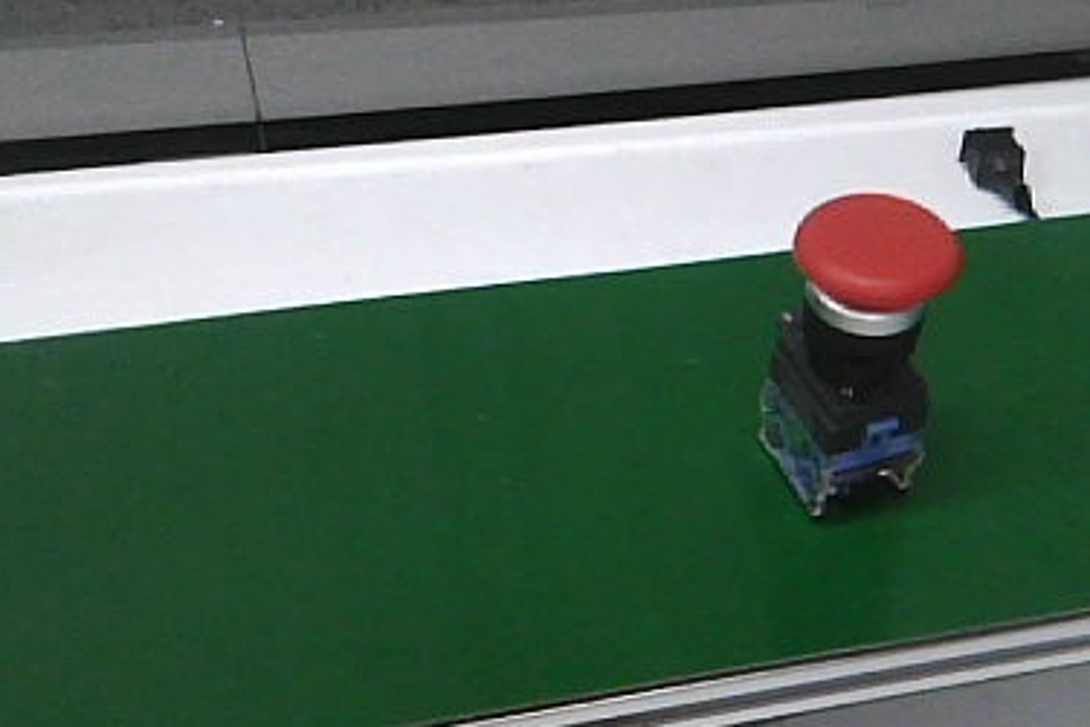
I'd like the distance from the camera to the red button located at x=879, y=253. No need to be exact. 0.31 m.
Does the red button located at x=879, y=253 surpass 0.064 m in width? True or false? False.
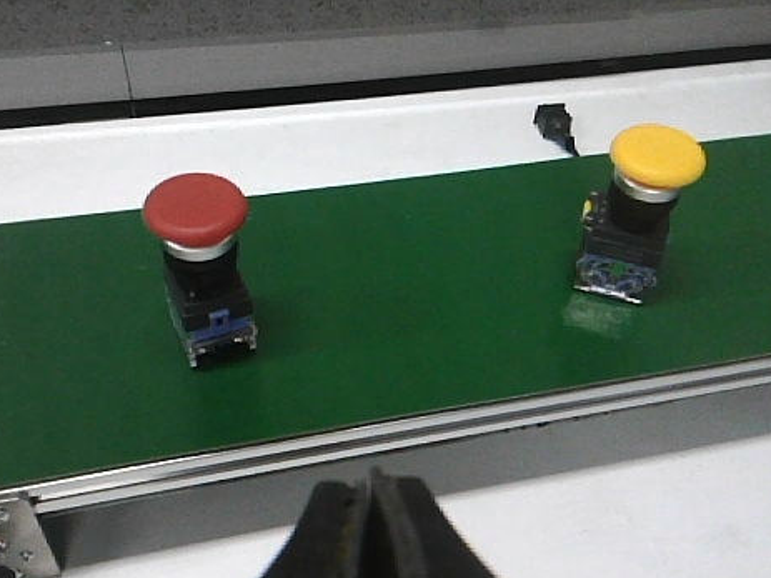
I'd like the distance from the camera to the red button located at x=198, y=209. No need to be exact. 0.29 m.
